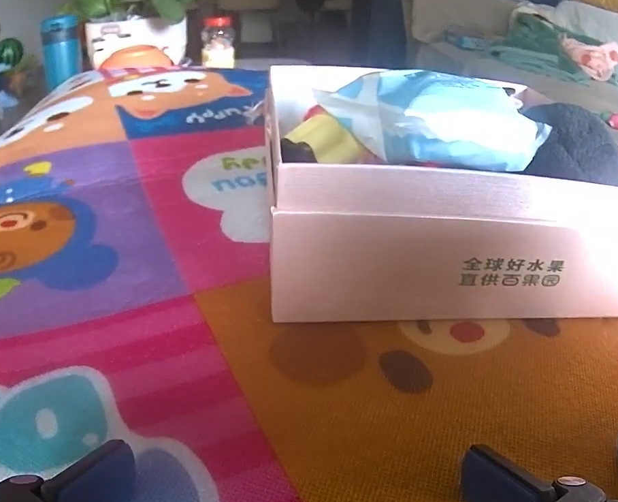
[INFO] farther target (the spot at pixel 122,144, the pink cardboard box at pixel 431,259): The spot at pixel 122,144
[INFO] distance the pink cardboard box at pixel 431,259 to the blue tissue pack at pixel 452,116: 6 cm
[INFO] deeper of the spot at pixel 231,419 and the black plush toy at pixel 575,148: The black plush toy at pixel 575,148
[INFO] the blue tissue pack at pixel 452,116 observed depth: 20 cm
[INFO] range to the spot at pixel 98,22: 105 cm
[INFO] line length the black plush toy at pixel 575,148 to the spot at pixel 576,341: 9 cm
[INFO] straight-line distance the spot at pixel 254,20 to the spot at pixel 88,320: 413 cm
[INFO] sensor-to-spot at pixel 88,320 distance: 20 cm
